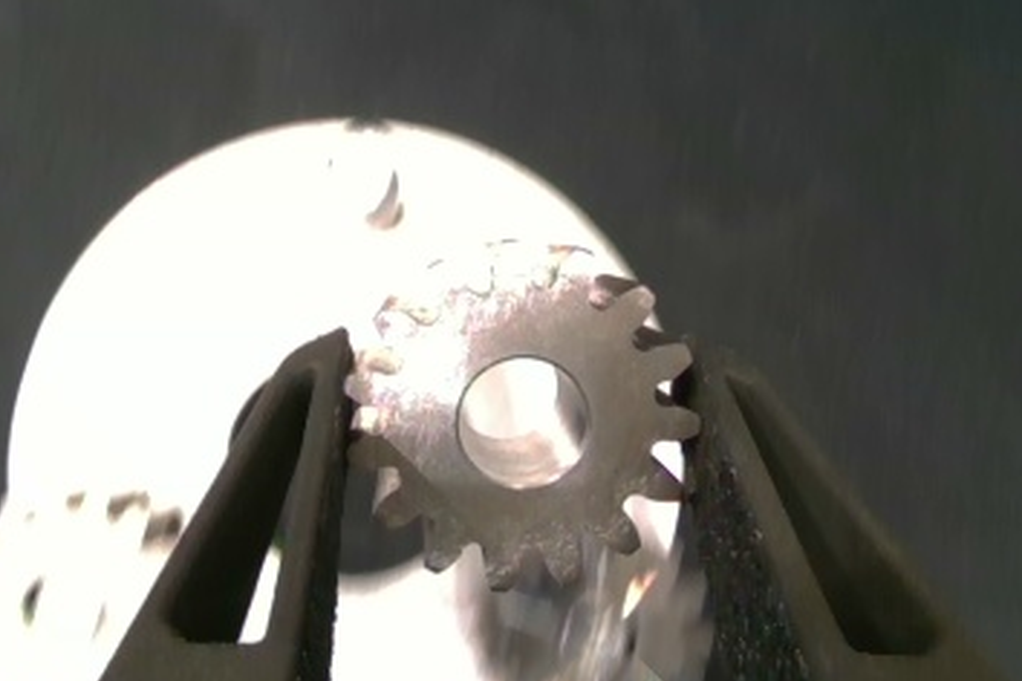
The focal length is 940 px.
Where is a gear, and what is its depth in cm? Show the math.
Position in the image: (506, 486)
Opposite edges: (507, 243), (536, 565)
Span in the image = sqrt((536 - 507)^2 + (565 - 243)^2) = 323 px
True span: about 3.8 cm
Distance from the camera = focal length * true span / span in the image = 940 * 3.8 / 323 = 11.1 cm
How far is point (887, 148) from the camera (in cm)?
20.8
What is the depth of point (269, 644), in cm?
7.6
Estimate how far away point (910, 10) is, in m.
0.210
